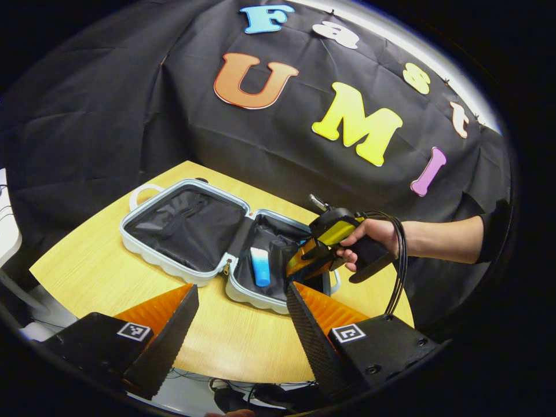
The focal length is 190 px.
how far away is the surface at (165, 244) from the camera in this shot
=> 0.283 metres
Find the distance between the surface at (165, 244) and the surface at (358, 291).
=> 0.548 metres
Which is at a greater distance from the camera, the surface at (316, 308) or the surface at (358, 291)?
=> the surface at (358, 291)
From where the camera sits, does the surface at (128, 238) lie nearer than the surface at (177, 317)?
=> no
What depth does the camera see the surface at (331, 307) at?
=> 0.103 metres
